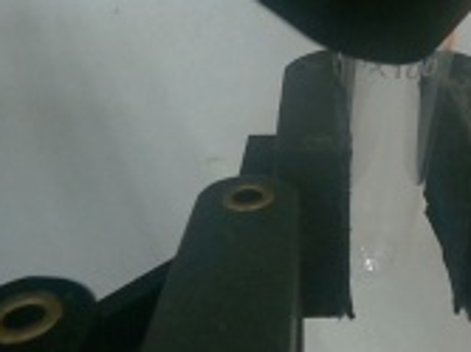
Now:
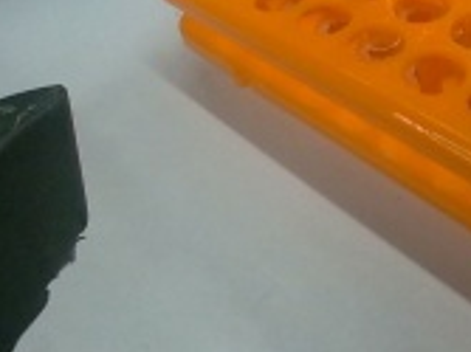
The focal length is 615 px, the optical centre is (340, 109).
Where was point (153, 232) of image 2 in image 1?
out of view
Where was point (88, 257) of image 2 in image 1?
out of view
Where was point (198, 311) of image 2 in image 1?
out of view
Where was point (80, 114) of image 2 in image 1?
[409, 246]
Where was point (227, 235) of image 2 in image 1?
out of view
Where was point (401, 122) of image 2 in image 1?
out of view
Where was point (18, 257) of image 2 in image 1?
on the gripper
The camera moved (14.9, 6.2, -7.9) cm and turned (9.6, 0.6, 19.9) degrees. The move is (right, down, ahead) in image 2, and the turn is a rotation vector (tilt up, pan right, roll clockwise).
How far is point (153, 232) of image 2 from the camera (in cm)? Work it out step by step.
In image 1: out of view, so can't triangulate
Depth by eye: about 21.2 cm
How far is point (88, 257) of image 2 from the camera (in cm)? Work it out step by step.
In image 1: out of view, so can't triangulate
Depth by eye: about 20.9 cm
